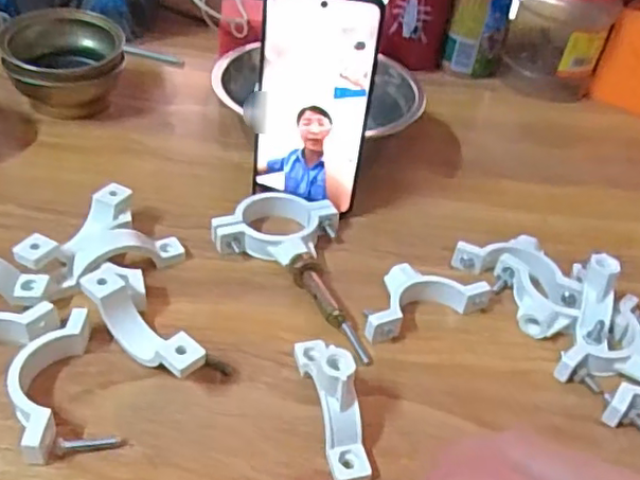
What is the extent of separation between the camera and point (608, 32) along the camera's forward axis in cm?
67.8

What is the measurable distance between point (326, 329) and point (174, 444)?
11.6 centimetres

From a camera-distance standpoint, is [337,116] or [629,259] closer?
[337,116]

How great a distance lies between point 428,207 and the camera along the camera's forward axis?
0.52 meters

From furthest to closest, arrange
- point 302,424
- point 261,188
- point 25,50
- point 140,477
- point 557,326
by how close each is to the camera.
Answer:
point 25,50 > point 261,188 > point 557,326 > point 302,424 > point 140,477

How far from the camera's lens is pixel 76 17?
0.57 meters

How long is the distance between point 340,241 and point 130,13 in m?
0.38

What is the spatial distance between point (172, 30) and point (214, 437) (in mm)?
542

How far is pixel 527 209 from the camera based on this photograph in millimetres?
524

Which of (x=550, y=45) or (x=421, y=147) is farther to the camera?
(x=550, y=45)

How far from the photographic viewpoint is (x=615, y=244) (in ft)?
1.64

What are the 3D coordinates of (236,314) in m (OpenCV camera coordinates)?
(-0.052, 0.046, 0.405)

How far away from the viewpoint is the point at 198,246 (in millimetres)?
451

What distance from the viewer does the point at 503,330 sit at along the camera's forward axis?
41.9 cm

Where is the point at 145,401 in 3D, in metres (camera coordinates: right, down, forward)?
(-0.093, 0.086, 0.346)

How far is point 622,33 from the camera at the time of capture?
67.0 cm

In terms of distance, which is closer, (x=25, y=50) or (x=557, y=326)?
(x=557, y=326)

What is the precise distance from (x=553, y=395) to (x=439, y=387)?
6.8 cm

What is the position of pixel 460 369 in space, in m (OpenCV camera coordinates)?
(0.084, 0.077, 0.388)

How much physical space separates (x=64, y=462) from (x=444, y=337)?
0.748 feet

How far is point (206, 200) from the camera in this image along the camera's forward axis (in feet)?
1.65

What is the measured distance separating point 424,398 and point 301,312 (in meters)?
0.09

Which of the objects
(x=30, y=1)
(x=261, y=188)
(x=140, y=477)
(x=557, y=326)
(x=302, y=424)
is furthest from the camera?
(x=30, y=1)
